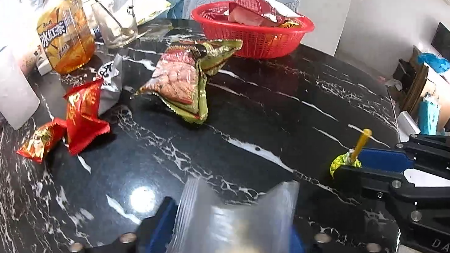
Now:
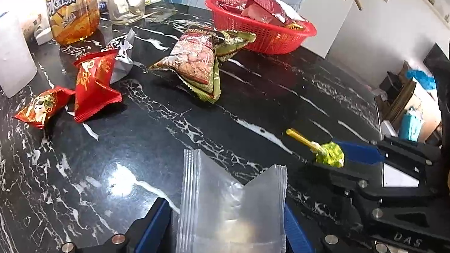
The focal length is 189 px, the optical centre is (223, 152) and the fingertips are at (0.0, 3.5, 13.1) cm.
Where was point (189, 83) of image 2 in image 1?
[173, 105]
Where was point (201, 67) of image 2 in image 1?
[183, 87]
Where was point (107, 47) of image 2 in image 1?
[96, 76]
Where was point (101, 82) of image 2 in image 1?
[87, 115]
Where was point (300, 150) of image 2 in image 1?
[302, 166]
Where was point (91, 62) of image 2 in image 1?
[76, 95]
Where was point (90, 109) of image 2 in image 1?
[82, 142]
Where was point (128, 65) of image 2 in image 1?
[115, 93]
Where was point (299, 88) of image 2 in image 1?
[301, 92]
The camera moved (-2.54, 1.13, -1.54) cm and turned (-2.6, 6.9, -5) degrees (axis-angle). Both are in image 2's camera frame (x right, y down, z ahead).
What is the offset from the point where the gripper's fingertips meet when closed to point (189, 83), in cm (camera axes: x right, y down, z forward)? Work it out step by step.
Same point in image 1: (173, 105)
Lens distortion: small
Without the rotation = (173, 105) rotated by (2.6, -6.9, 5) degrees = (152, 88)
Parallax in x = 152 − 189 = -37 px
Pixels from centre = 152 − 223 = -71 px
Depth = (focal length × move right − pixels from centre × move ahead) ÷ parallax = (189 × (-2.54) − (-71) × (-1.54)) ÷ (-37) = (-480.06 − 109.34) ÷ (-37) = -589.4 ÷ (-37) = 15.9 cm
Right of the camera ≈ -3.1 cm
Down from the camera ≈ -6.2 cm
From the fingertips = (right, down, depth) − fingertips = (-3.1, -6.2, 15.9) − (0.0, 3.5, 13.1) = (-3.1, -9.7, 2.8) cm
Is that point where the fingertips would close? no
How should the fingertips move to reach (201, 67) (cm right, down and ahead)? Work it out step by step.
Same point in image 1: (183, 87)
Lens distortion: small
Without the rotation = (183, 87) rotated by (2.6, -6.9, 5) degrees = (164, 71)
Parallax in x = 164 − 201 = -37 px
Pixels from centre = 164 − 223 = -59 px
Depth = (focal length × move right − pixels from centre × move ahead) ÷ parallax = (189 × (-2.54) − (-59) × (-1.54)) ÷ (-37) = (-480.06 − 90.86) ÷ (-37) = -570.92 ÷ (-37) = 15.4 cm
Right of the camera ≈ -1.9 cm
Down from the camera ≈ -7.5 cm
From the fingertips = (right, down, depth) − fingertips = (-1.9, -7.5, 15.4) − (0.0, 3.5, 13.1) = (-1.9, -11.0, 2.3) cm
Is that point where the fingertips would close? no
